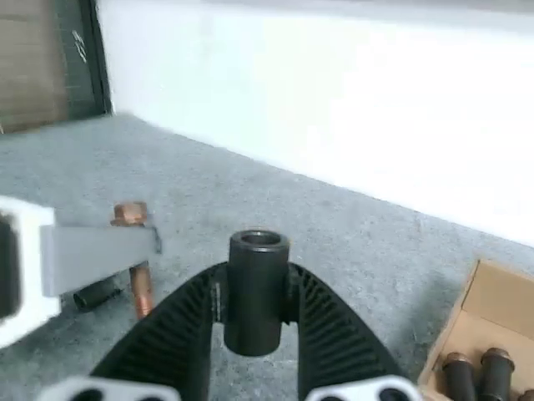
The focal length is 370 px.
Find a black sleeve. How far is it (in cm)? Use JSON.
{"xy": [256, 293], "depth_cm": 11.5}
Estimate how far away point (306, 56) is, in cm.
48.1
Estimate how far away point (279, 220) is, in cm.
42.4
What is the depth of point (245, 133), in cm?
57.6
